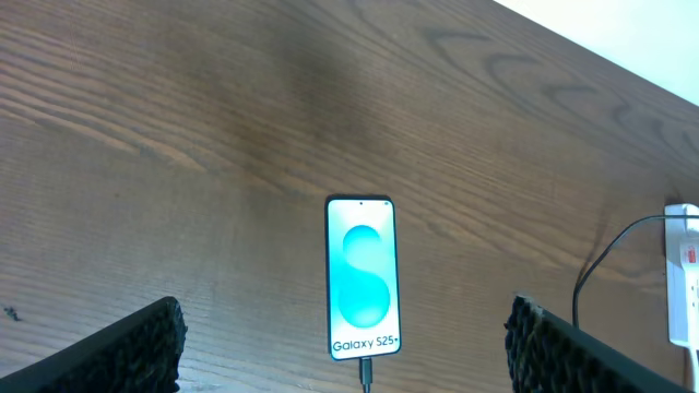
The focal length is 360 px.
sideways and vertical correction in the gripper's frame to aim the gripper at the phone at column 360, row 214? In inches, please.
0.4 to the right / 4.2 down
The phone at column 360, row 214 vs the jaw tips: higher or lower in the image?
higher
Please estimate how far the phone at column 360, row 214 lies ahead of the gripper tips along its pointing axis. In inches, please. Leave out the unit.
10.0
